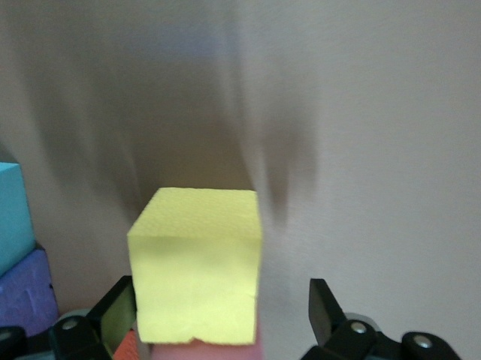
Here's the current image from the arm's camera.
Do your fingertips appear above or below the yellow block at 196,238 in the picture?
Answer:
below
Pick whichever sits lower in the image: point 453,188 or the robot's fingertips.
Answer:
the robot's fingertips
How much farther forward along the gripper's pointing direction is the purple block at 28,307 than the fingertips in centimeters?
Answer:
1.4 cm
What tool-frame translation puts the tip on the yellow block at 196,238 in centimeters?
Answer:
0.9 cm left, then 4.3 cm up, then 3.8 cm back
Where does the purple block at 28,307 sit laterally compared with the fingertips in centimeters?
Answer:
12.3 cm left
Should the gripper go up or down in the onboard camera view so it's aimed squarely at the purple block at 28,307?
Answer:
down
